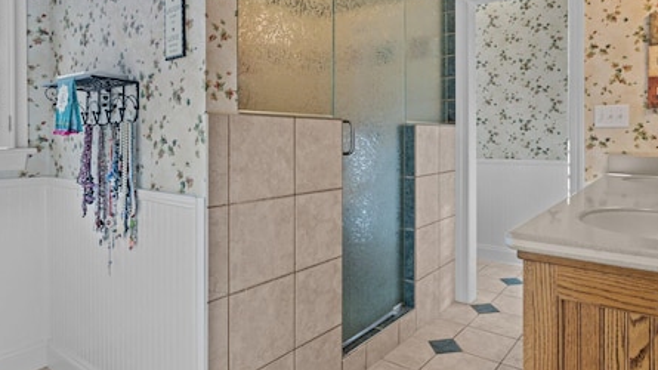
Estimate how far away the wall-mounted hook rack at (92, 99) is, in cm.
168.9
